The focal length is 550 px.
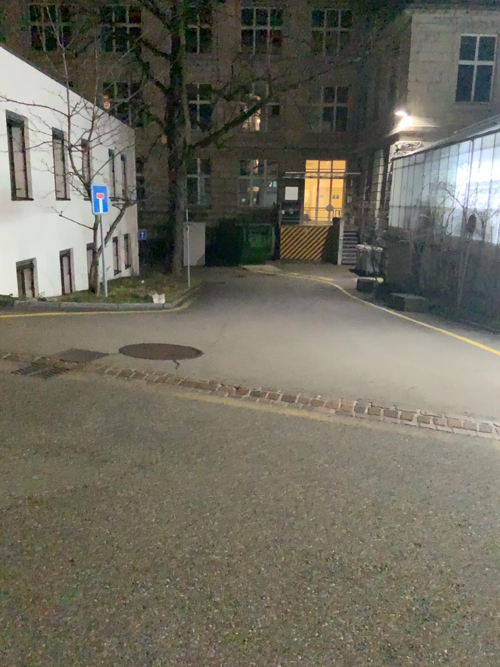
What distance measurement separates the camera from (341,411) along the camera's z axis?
4.70m

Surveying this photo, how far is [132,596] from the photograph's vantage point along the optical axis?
238 cm

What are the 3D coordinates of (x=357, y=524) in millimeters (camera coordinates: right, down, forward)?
(594, 1088, 3053)

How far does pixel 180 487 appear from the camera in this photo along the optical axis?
3.34 m

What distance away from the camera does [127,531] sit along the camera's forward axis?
112 inches

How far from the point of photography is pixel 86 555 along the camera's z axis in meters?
2.64

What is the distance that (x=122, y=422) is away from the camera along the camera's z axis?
4262mm

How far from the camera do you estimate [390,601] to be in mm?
2453

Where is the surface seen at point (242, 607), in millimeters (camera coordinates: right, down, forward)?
(-29, 1199, 2367)

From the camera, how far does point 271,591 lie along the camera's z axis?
8.11ft

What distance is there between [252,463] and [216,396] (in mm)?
1254

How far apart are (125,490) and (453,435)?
2.56 metres

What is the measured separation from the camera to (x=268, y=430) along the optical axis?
4297mm

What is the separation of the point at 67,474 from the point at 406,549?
6.62ft

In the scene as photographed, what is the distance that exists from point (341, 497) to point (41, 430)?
220 cm

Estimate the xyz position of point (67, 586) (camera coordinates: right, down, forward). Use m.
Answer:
(-0.79, 1.13, 2.42)

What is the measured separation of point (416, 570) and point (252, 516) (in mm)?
894
